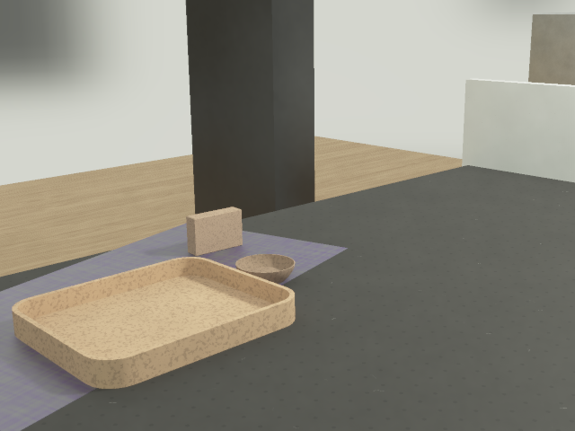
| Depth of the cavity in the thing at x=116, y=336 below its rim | 1.8 centimeters |
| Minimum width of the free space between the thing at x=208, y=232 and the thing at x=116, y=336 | 7.1 centimeters |
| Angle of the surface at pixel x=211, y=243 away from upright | 0° |
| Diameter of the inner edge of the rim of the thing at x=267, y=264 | 5.8 centimeters |
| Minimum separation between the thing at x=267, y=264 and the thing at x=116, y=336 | 1.5 centimeters |
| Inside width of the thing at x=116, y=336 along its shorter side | 15.7 centimeters |
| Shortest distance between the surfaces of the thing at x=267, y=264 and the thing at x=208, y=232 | 7.7 centimeters |
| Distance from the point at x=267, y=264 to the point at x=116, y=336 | 21.2 centimeters |
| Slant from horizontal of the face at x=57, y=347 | 90° |
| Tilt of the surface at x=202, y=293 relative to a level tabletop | 0° |
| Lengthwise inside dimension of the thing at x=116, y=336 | 19.2 centimeters |
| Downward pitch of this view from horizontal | 15° |
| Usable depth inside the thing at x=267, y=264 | 1.2 centimeters |
